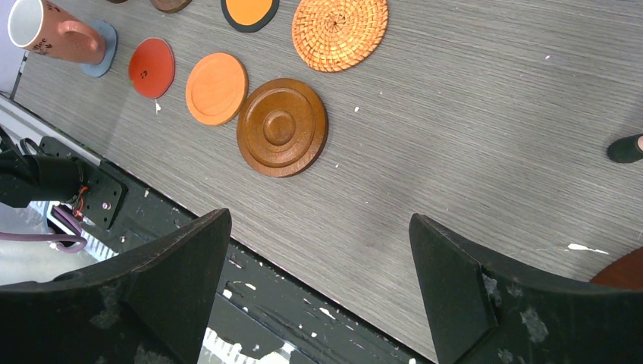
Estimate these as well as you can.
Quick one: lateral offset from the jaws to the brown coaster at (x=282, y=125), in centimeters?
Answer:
4.3 cm left to line up with the brown coaster at (x=282, y=125).
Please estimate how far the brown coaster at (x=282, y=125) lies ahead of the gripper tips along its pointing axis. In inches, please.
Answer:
7.8 in forward.
